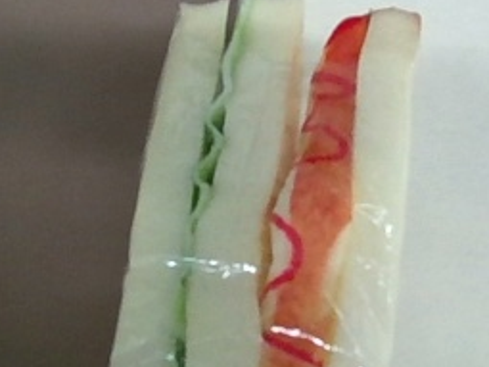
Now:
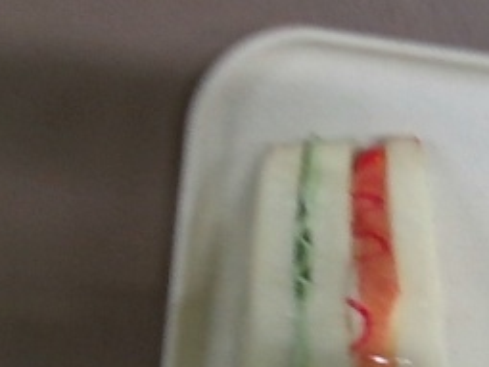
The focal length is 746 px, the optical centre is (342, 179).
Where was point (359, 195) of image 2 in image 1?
moved
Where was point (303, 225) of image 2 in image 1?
moved
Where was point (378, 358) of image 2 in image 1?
moved
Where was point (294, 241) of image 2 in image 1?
moved
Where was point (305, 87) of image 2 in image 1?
out of view
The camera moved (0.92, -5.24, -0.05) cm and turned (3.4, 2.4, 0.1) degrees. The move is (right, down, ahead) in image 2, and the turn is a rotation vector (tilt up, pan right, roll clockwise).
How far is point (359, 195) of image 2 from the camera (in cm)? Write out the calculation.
In image 1: it moved, so can't triangulate
Depth by eye ≈ 21.1 cm
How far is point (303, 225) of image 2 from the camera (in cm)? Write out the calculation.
In image 1: it moved, so can't triangulate
Depth by eye ≈ 20.4 cm
